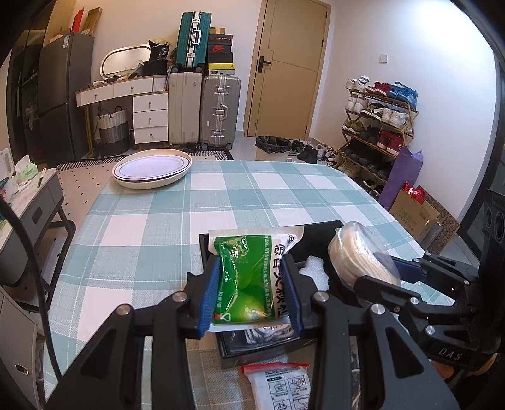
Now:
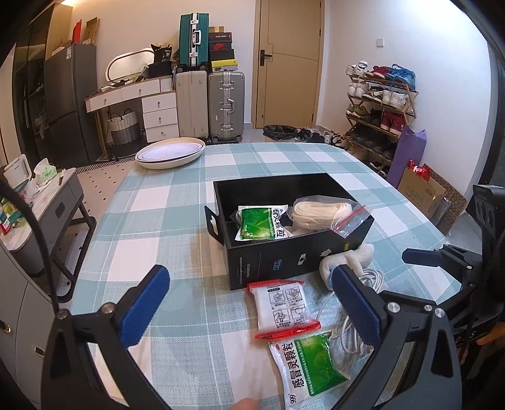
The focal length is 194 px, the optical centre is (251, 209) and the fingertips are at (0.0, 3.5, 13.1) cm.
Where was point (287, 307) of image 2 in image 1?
[290, 397]
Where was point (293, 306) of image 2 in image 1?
[296, 396]
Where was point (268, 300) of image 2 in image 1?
[267, 389]
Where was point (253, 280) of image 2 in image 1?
[249, 362]
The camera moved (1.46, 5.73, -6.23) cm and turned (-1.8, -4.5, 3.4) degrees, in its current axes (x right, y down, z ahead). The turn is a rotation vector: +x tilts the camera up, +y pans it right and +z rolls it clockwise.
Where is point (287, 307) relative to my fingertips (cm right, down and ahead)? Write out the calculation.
In image 1: (290, 397)
Lens distortion: too large to triangulate
Estimated depth ≈ 16.5 cm
Right of the camera ≈ 3.5 cm
Down from the camera ≈ 9.2 cm
Offset = (right, down, depth) - fingertips = (3.5, 9.2, 16.5) - (0.0, 3.5, 13.1) = (3.5, 5.7, 3.4) cm
Between the fingers? no
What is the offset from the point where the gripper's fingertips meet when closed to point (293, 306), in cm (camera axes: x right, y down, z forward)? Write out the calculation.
In image 1: (296, 396)
Lens distortion: too large to triangulate
Estimated depth ≈ 16.4 cm
Right of the camera ≈ 4.0 cm
Down from the camera ≈ 9.1 cm
Offset = (right, down, depth) - fingertips = (4.0, 9.1, 16.4) - (0.0, 3.5, 13.1) = (4.0, 5.6, 3.3) cm
Between the fingers? no
